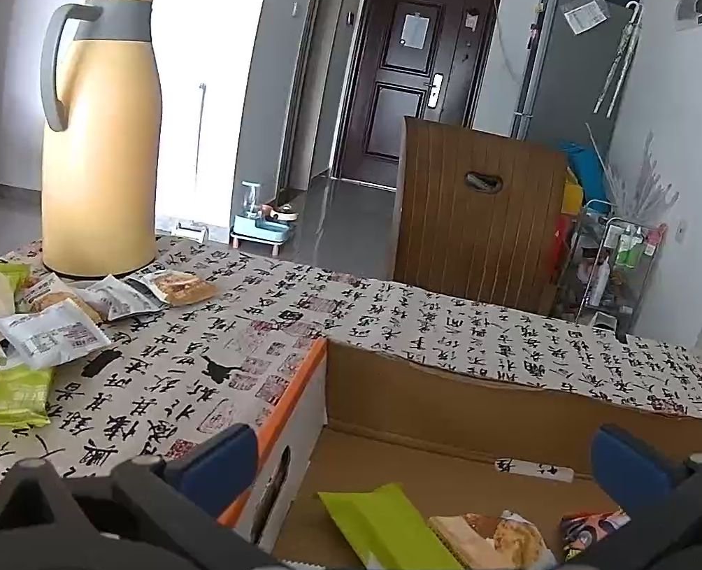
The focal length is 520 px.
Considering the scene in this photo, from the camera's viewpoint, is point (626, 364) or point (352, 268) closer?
point (626, 364)

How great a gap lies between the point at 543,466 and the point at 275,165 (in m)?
3.208

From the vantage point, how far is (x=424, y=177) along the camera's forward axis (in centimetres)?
109.0

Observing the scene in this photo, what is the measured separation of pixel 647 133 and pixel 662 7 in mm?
737

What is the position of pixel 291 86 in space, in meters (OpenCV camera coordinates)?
(-0.420, -1.298, 3.262)

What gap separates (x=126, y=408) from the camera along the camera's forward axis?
345mm

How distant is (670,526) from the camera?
62mm

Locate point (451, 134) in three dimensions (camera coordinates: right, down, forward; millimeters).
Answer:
(213, -330, 1098)

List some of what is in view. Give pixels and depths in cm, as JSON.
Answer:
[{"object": "green packet", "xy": [389, 527], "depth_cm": 25.1}, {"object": "open cardboard box", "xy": [500, 394], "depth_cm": 32.6}, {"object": "red packet", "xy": [591, 527], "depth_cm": 24.7}, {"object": "pastry packet", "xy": [493, 538], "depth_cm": 23.9}, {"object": "tall yellow thermos", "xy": [102, 135], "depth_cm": 47.6}]

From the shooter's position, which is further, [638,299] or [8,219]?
[8,219]

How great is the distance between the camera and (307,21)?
3245 millimetres

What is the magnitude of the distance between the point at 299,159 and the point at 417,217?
119.05 inches

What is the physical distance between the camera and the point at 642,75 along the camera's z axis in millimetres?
2304

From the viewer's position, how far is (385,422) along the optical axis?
1.155ft

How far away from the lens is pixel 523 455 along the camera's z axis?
1.117ft

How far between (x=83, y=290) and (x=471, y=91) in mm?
4496

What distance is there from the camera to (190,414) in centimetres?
35.4

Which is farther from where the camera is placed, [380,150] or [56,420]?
[380,150]
